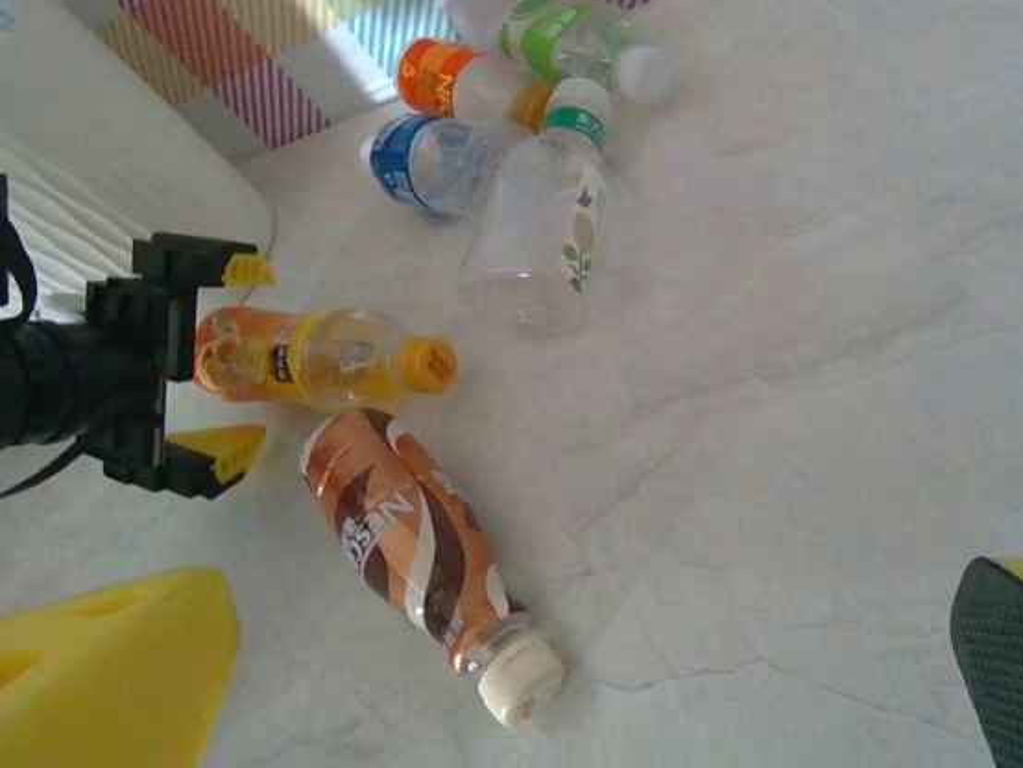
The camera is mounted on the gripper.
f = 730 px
### Let me know the length of the brown-labelled bottle @ <416, 556>.
0.163 m

